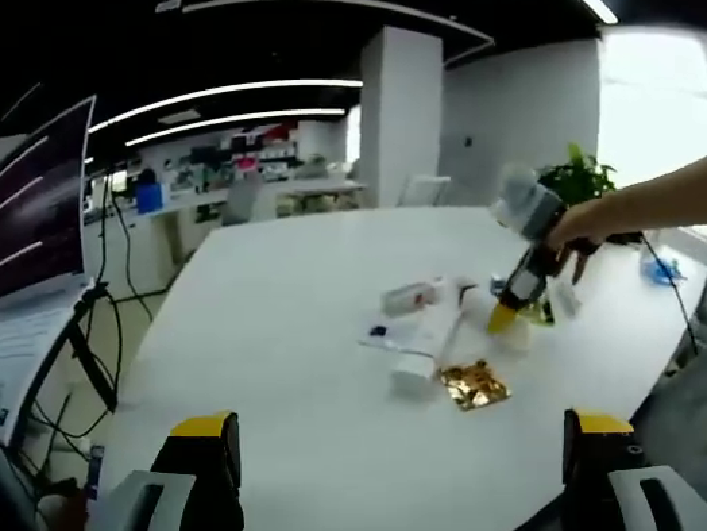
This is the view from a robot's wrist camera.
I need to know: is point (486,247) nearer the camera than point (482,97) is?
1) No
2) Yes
2
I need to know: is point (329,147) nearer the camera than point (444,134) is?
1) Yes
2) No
2
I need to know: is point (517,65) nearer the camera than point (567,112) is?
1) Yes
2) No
2
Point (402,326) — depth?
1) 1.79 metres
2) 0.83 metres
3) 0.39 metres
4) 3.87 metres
3
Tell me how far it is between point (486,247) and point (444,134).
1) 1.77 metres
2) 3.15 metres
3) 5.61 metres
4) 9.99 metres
2
